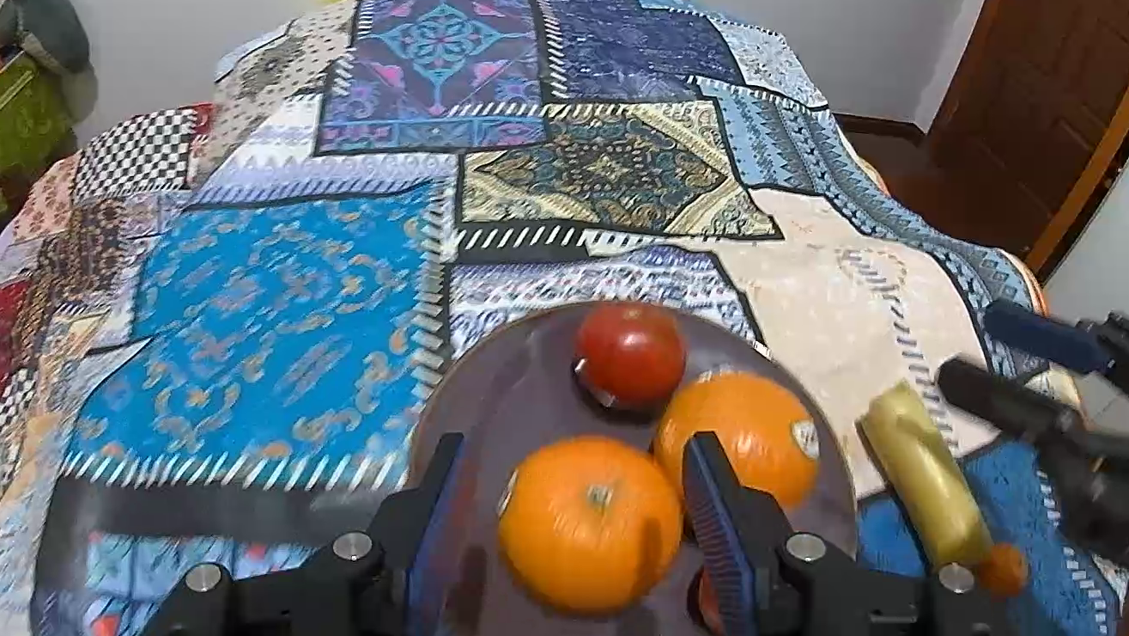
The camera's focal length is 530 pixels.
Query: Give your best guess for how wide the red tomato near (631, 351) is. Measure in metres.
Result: roughly 0.049 metres
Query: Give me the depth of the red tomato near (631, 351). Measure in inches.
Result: roughly 8.6 inches
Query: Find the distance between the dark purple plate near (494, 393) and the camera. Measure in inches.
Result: roughly 8.9 inches
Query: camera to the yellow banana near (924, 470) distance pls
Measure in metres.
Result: roughly 0.214 metres
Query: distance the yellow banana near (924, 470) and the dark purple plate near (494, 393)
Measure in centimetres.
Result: roughly 21.3 centimetres
